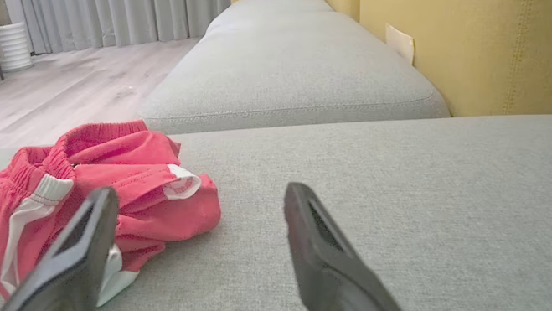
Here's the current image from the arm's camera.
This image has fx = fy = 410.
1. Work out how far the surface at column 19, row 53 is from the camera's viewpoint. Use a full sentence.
The range from the camera to the surface at column 19, row 53 is 310.2 centimetres.
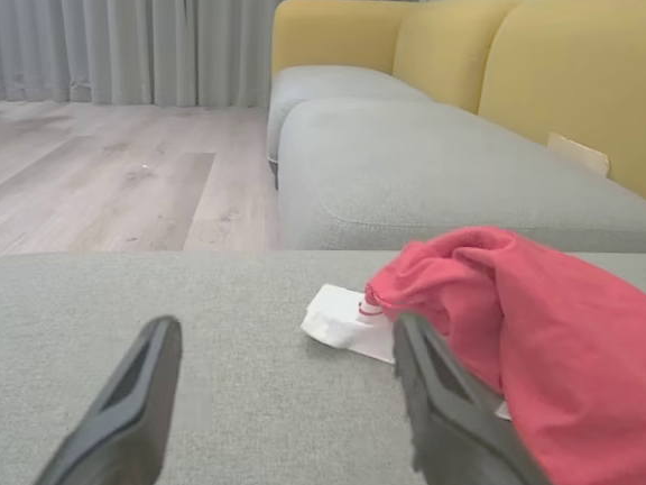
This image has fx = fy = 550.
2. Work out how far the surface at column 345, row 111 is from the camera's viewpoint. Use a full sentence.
The range from the camera to the surface at column 345, row 111 is 140.7 centimetres.
